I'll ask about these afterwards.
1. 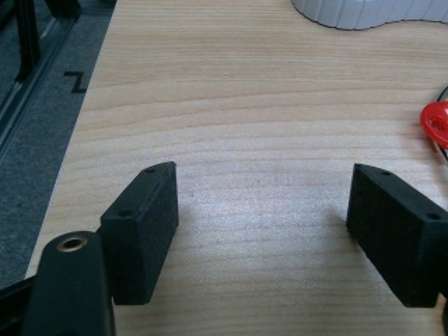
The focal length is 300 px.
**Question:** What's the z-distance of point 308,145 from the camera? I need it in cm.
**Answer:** 12.2 cm

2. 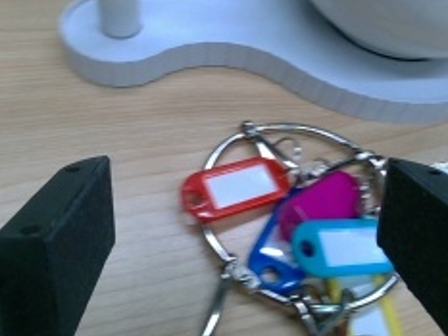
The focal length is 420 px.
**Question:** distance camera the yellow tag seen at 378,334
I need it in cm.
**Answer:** 14.7 cm

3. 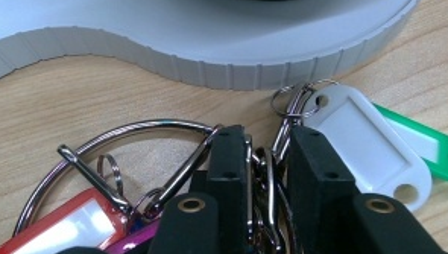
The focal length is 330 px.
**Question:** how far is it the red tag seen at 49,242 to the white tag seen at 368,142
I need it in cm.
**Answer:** 9.8 cm

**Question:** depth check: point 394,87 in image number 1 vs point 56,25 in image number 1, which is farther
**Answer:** Point 56,25 in image number 1

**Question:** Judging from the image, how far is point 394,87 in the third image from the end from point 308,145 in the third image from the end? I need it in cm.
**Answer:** 5.4 cm

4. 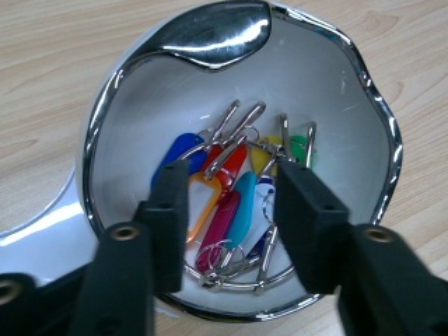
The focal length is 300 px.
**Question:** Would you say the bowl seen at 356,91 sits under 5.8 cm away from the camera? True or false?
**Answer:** False

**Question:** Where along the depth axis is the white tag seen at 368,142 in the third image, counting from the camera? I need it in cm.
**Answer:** 9.6 cm

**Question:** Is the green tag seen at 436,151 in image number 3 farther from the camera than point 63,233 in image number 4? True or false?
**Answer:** False

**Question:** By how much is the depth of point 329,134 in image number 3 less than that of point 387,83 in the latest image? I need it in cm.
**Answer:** 16.3 cm

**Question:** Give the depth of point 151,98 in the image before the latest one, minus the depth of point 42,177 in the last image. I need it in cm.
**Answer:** -6.4 cm

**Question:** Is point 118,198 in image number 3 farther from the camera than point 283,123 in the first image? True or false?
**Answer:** False

